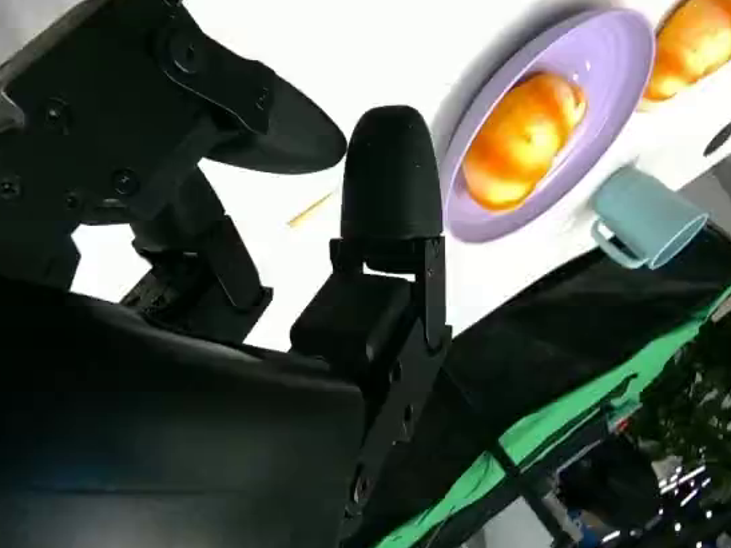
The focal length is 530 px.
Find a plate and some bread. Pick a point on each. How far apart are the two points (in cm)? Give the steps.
Plate: at (604, 75), depth ≈ 38.0 cm
Bread: at (527, 138), depth ≈ 33.2 cm
Gap across the image ≈ 9.2 cm
Depth gap = 38.0 − 33.2 = 4.8 cm
Straight-line distance = √(gap across the image² + depth gap²) = √(9.2² + 4.8²) = 10.4 cm
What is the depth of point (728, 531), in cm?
468.4
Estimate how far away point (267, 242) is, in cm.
31.5
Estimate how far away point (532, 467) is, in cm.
120.2
